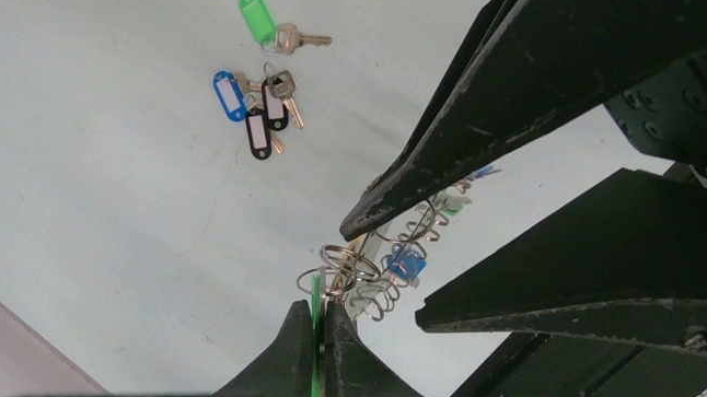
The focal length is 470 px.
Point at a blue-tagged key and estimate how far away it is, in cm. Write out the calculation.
Location: (223, 81)
Edge pixels: (219, 73), (242, 120)
Apparent size = √((242 - 219)² + (120 - 73)²) = 52 px
Real size ≈ 4.8 cm
Distance from the camera = focal length × real size / apparent size = 470 × 4.8 / 52 = 43.4 cm
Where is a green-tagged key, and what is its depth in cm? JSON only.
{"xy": [262, 36], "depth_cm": 42.3}
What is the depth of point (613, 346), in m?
0.399
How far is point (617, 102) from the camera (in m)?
0.119
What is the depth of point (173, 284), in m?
0.534
